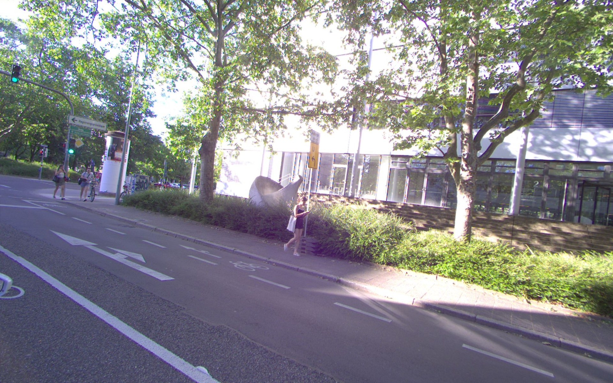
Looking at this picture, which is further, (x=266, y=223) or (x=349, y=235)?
(x=266, y=223)

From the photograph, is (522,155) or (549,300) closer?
(549,300)

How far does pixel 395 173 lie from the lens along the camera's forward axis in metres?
22.5

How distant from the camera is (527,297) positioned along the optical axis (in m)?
6.72

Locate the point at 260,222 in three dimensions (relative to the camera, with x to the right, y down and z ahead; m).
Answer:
(-1.60, 0.74, 10.60)

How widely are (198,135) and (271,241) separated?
8.12 m

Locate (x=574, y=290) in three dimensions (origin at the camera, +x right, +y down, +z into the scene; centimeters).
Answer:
(538, 176, 635)

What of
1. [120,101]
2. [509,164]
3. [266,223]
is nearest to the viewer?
[266,223]

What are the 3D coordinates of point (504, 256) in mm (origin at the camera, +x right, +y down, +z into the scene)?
(4722, 1291, 7554)

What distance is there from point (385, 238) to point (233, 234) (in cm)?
546

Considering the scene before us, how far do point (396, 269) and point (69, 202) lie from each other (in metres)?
15.8

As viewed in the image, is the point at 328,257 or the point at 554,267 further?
the point at 328,257

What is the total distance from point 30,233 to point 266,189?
24.8ft

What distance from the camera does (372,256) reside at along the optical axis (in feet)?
28.4

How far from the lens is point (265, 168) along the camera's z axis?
27.9m

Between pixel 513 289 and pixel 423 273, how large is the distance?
189 centimetres

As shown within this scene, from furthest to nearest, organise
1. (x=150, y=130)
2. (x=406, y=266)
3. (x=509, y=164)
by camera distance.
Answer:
1. (x=150, y=130)
2. (x=509, y=164)
3. (x=406, y=266)

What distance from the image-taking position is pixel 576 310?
21.0ft

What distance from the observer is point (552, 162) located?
17139 mm

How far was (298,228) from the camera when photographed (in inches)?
351

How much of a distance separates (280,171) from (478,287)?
21.3m

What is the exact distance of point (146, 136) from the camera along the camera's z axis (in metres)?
41.4

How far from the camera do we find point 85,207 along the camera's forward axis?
44.8 ft
